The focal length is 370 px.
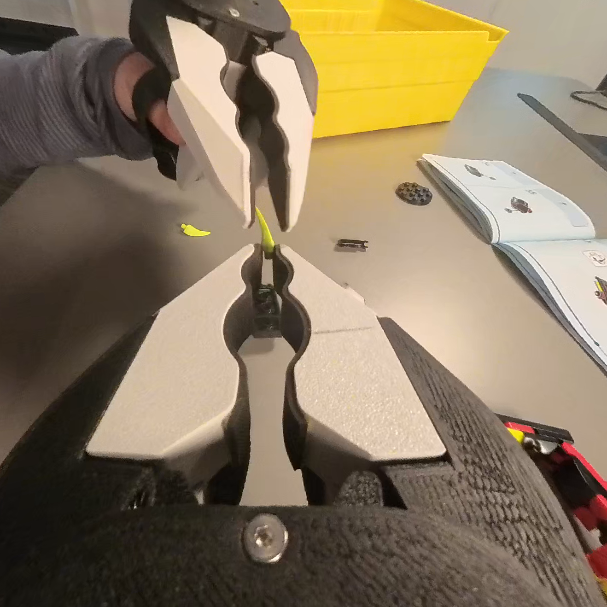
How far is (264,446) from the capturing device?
0.573ft

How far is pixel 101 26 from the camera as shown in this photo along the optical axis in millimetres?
2086

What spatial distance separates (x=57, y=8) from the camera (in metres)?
2.060

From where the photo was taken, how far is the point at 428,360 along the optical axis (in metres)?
0.088

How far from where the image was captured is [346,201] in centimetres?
32.2

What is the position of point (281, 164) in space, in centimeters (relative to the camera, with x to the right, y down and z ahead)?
(-1.0, -5.9, 15.0)

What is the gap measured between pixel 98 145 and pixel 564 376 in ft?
1.111

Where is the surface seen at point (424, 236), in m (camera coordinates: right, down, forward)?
(0.095, -0.057, 0.308)

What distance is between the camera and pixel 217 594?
0.153ft

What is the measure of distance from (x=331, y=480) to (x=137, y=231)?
23.3 cm

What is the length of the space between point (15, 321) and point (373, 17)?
23.41 inches

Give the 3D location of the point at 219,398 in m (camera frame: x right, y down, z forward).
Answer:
(-0.017, 0.019, 0.075)

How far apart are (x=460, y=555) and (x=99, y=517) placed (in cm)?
5.1

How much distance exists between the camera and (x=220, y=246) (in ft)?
0.844

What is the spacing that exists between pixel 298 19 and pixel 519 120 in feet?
1.085

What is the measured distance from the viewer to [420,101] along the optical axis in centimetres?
42.5

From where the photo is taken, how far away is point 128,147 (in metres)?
0.237
